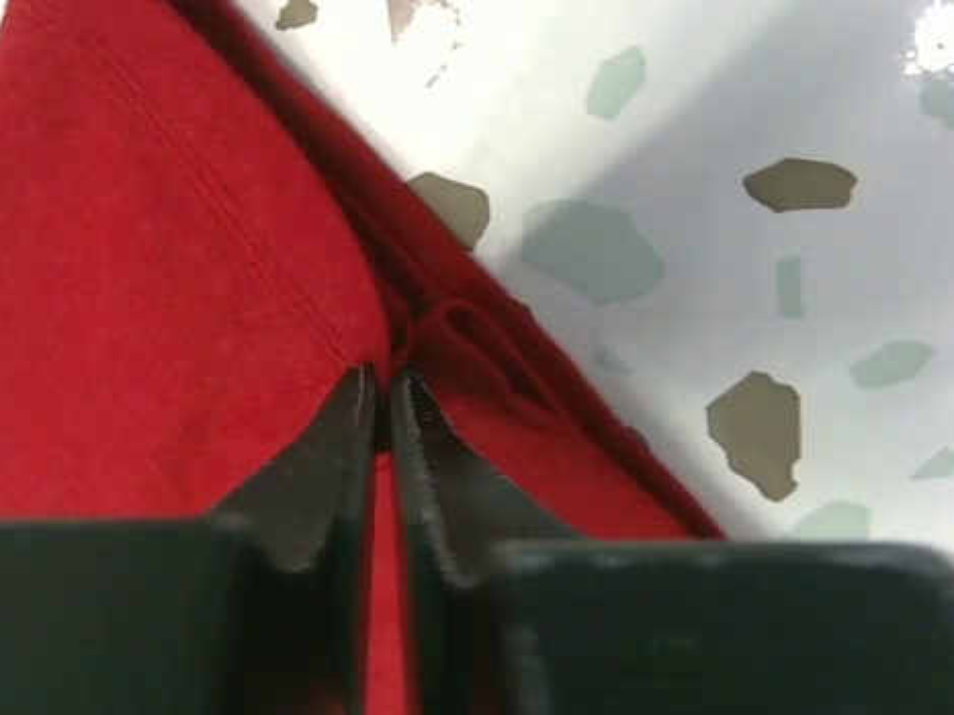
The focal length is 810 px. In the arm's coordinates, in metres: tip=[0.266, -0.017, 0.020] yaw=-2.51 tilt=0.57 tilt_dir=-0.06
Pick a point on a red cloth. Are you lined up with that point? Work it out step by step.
Red cloth: at (177, 246)
Going straight down, the gripper lands at: (383, 388)
Offset right in the image ≈ -0.048 m
Offset up in the image ≈ 0.018 m
Image right, in the arm's axes = (cos(yaw), sin(yaw)) = (cos(-2.51), sin(-2.51)) = (-0.807, -0.590)
Image up, in the arm's axes = (-sin(yaw), cos(yaw)) = (0.590, -0.807)
Move = offset right * image right + offset up * image up = -0.048 * (-0.807, -0.590) + 0.018 * (0.590, -0.807) = (0.049, 0.014) m
Goal = tip + move = (0.266, -0.017) + (0.049, 0.014) = (0.315, -0.003) m
Length of the move = sqrt(0.049^2 + 0.014^2) = 0.051 m
Lined up (within 0.02 m)? 0.051 >= 0.02, so no
